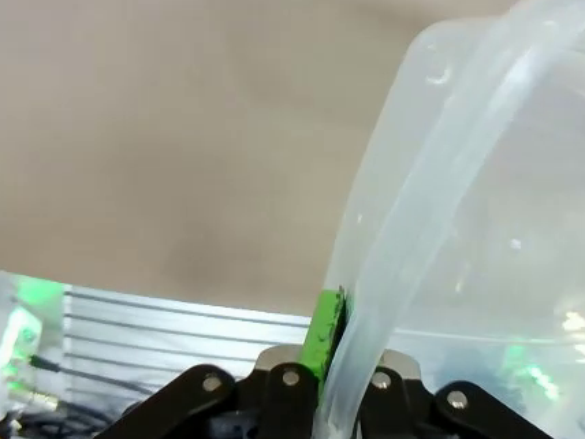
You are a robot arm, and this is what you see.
sensor-to-surface at (25,401) distance: 485 millimeters.
the surface at (346,153) depth: 337 millimeters.
z offset the surface at (21,260) from the surface at (30,10): 70 millimeters.
distance between the surface at (145,230) and the surface at (25,401): 324 millimeters.
real distance the surface at (30,10) to the surface at (346,153): 230 millimeters.
estimated depth of the surface at (145,230): 335 millimeters.
the surface at (129,371) depth estimate: 563 millimeters.
